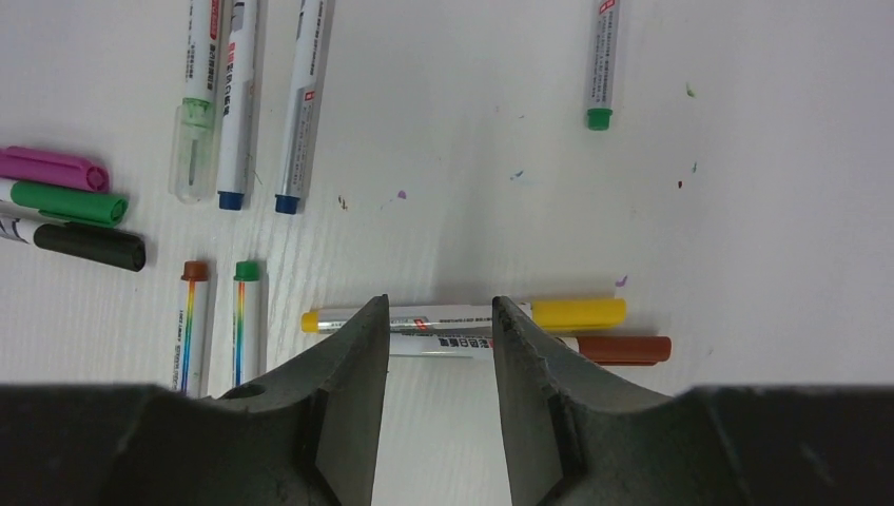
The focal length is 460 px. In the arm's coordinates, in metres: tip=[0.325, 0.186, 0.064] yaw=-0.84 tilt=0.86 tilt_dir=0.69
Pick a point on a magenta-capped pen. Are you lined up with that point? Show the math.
Magenta-capped pen: pixel (28, 163)
Where the gripper would land if it went straight down: (436, 288)
Error right in the picture ≈ -0.167 m
Error up in the picture ≈ 0.054 m
Picture right, in the arm's axes = (cos(yaw), sin(yaw)) = (cos(-0.84), sin(-0.84)) = (0.667, -0.745)
Picture up, in the arm's axes = (-sin(yaw), cos(yaw)) = (0.745, 0.667)
Move = error right × picture right + error up × picture up = -0.167 × (0.667, -0.745) + 0.054 × (0.745, 0.667) = (-0.071, 0.160) m
Target = tip + move = (0.325, 0.186) + (-0.071, 0.160) = (0.254, 0.346) m
Length of the move = √((-0.071)² + 0.160²) = 0.175 m
Lined up (within 0.02 m)? 0.175 ≥ 0.02, so no
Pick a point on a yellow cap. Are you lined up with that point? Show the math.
Yellow cap: pixel (560, 315)
Where the gripper would land if it went straight down: (436, 288)
Error right in the picture ≈ 0.054 m
Error up in the picture ≈ -0.011 m
Picture right, in the arm's axes = (cos(yaw), sin(yaw)) = (cos(-0.84), sin(-0.84)) = (0.667, -0.745)
Picture up, in the arm's axes = (-sin(yaw), cos(yaw)) = (0.745, 0.667)
Move = error right × picture right + error up × picture up = 0.054 × (0.667, -0.745) + (-0.011) × (0.745, 0.667) = (0.028, -0.048) m
Target = tip + move = (0.325, 0.186) + (0.028, -0.048) = (0.353, 0.138) m
Length of the move = √(0.028² + (-0.048)²) = 0.056 m
Lined up (within 0.02 m)? 0.056 ≥ 0.02, so no
